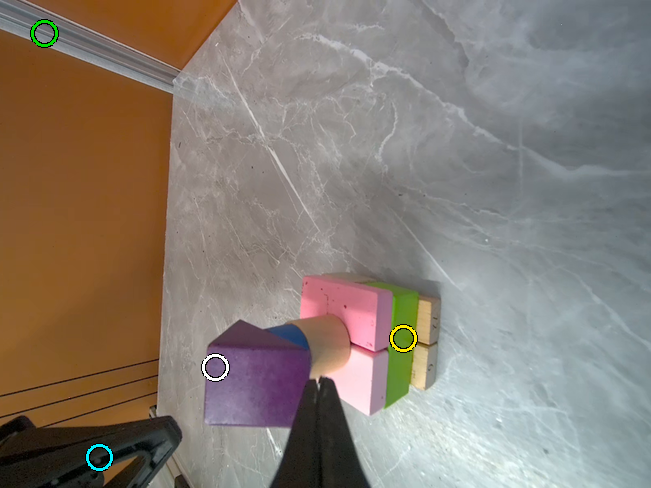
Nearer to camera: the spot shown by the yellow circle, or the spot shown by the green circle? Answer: spot shown by the yellow circle
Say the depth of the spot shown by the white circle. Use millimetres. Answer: 108
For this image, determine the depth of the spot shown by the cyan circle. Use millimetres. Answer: 133
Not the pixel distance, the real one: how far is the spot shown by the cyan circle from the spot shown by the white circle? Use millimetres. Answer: 87
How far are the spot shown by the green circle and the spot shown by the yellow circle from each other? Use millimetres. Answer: 758
